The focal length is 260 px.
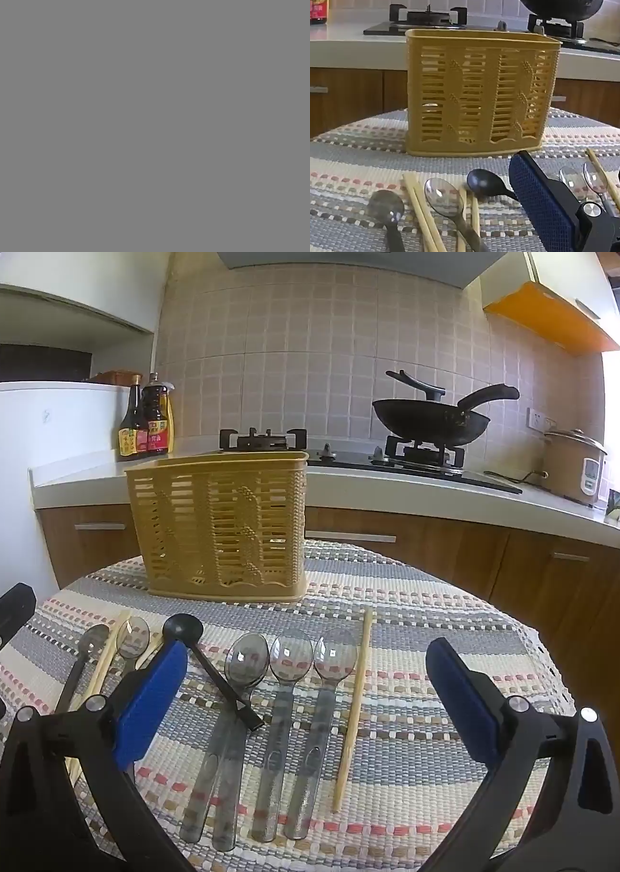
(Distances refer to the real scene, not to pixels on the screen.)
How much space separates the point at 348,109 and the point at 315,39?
146 mm

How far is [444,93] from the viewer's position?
0.287 m

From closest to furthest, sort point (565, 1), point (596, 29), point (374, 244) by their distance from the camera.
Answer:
point (374, 244) → point (565, 1) → point (596, 29)

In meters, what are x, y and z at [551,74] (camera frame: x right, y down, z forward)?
(0.108, -0.058, 0.308)

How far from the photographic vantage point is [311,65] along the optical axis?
1.304 ft

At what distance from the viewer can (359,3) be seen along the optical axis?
0.872 metres

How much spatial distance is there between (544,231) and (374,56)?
40.4 cm

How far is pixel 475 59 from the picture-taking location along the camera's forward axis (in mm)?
273

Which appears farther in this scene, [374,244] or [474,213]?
[474,213]

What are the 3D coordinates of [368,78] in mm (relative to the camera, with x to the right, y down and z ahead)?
(-168, -83, 432)

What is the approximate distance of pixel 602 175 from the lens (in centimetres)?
30.0

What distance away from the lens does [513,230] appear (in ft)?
0.744

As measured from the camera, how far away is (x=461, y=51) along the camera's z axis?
267 millimetres

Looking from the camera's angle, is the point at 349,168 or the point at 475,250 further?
the point at 349,168

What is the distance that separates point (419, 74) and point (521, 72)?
117 millimetres

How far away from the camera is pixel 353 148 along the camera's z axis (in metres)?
0.316

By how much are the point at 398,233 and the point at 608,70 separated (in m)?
0.527

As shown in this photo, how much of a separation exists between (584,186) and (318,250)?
0.918 feet

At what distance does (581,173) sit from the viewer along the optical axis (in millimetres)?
309

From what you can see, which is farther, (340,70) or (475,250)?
(340,70)

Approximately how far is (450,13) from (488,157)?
0.533 metres

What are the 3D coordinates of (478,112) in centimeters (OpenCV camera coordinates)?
(1.6, -1.6, 30.5)

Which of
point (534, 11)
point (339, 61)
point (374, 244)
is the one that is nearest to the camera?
point (374, 244)
